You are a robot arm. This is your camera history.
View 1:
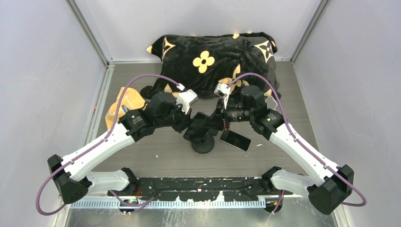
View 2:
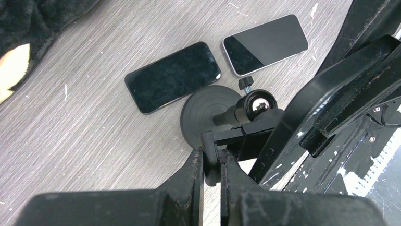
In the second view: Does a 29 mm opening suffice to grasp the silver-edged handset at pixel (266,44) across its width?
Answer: no
